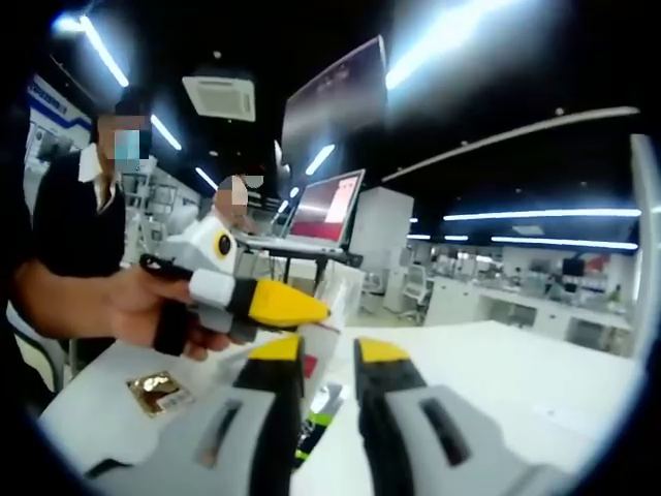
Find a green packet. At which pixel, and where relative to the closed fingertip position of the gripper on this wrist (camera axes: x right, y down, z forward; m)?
[313, 421], offset (-0.029, 0.135, 0.049)

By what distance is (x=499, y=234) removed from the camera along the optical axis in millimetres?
4366

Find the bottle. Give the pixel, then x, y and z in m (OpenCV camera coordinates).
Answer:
(339,295), at (0.007, 0.036, 0.152)

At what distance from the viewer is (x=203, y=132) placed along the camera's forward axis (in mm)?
3234

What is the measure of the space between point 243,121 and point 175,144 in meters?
2.200

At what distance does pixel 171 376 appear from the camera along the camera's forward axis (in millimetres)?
173

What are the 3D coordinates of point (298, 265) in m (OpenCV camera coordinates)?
(-0.273, 0.181, 1.930)

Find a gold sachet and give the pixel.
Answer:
[160, 391]

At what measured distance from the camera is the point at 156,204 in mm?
4264

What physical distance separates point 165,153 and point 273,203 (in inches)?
130.91

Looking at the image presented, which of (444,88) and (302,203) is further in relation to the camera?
(444,88)

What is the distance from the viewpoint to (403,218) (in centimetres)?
501.9

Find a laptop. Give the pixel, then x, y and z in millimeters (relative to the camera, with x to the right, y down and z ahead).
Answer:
(325, 210), at (-12, -112, 697)

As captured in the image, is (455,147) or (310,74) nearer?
(310,74)

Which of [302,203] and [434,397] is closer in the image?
[434,397]

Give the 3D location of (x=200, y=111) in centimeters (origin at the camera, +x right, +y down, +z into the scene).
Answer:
(-187.3, -194.9, 230.0)

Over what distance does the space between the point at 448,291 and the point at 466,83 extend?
2508 mm

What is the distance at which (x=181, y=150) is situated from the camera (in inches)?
153.82

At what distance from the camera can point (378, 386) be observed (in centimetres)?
6.8

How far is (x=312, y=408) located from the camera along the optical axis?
198 millimetres

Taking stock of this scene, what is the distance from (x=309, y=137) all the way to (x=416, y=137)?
2.663m
